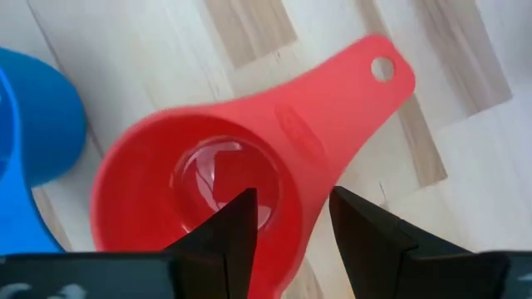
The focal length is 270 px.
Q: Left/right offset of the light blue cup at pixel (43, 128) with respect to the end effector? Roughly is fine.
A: left 11 cm
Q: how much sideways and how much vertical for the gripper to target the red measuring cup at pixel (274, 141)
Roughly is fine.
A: left 1 cm, up 3 cm
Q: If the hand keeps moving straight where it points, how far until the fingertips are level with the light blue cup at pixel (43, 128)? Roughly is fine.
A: 2 cm
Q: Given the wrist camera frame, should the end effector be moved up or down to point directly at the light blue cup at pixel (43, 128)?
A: up
